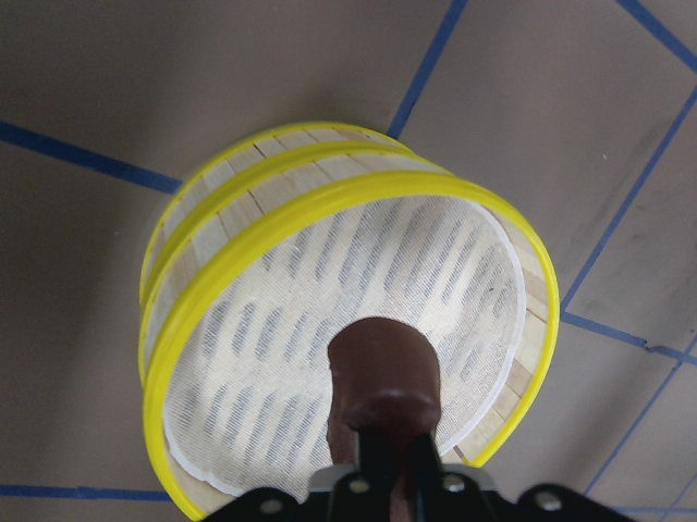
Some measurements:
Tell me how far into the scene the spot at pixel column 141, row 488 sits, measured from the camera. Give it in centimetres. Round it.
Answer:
38 cm
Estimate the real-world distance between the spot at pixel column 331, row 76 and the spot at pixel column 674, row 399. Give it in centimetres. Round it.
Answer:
59 cm
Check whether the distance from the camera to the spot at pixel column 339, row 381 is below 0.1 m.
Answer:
No
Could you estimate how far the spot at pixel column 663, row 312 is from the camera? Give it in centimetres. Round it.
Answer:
53 cm
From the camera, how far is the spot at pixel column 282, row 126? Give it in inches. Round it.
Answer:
12 in
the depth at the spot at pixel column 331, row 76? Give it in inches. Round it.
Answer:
12 in
